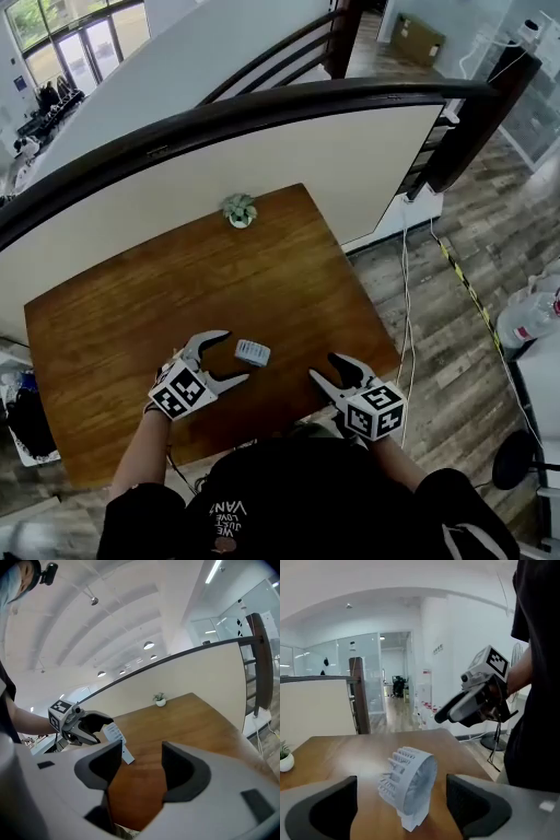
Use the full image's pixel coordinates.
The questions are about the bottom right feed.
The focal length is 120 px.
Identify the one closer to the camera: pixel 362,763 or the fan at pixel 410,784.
the fan at pixel 410,784
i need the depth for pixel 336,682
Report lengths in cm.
69.6cm
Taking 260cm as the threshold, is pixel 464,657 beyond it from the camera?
no
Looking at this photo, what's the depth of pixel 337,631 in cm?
275.3cm
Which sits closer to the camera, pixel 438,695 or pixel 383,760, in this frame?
pixel 383,760
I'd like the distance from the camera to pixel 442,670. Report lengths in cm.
199.1cm
